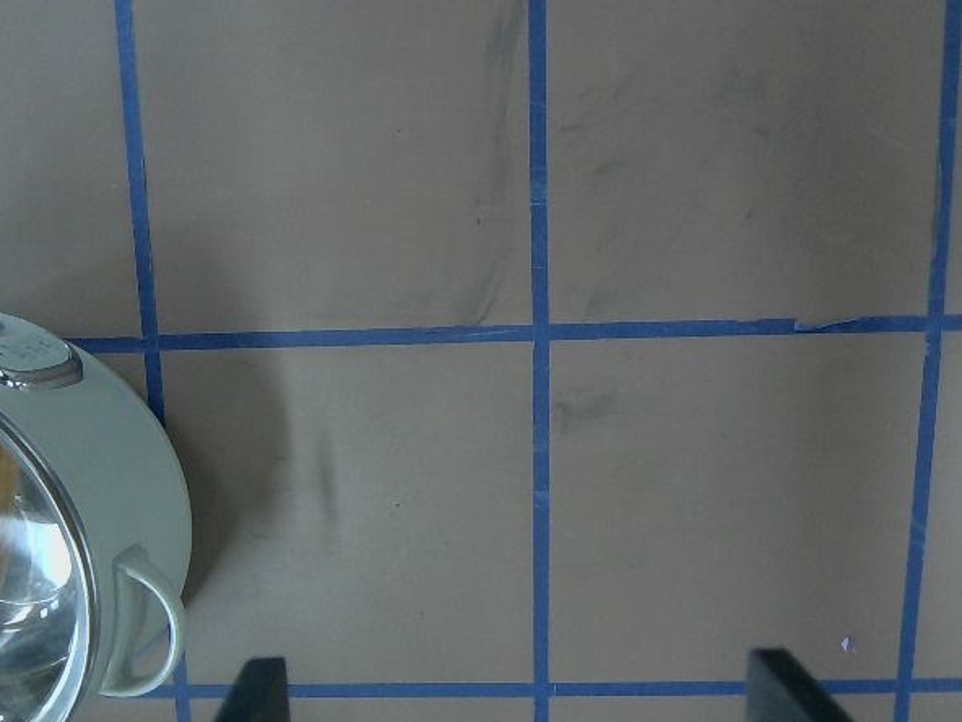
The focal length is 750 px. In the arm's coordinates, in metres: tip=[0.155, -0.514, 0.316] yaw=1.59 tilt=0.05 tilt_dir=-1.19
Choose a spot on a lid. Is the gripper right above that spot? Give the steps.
Lid: pixel (8, 573)
Spot straight below the gripper: (499, 428)
Error right in the picture ≈ -0.294 m
Error up in the picture ≈ -0.078 m
Picture right, in the arm's axes = (cos(yaw), sin(yaw)) = (cos(1.59), sin(1.59)) = (-0.019, 1.000)
Picture up, in the arm's axes = (-sin(yaw), cos(yaw)) = (-1.000, -0.019)
Move = error right × picture right + error up × picture up = -0.294 × (-0.019, 1.000) + (-0.078) × (-1.000, -0.019) = (0.084, -0.293) m
Goal = tip + move = (0.155, -0.514) + (0.084, -0.293) = (0.239, -0.807) m
Length of the move = √(0.084² + (-0.293)²) = 0.305 m
Lined up (within 0.02 m)? 0.305 ≥ 0.02, so no
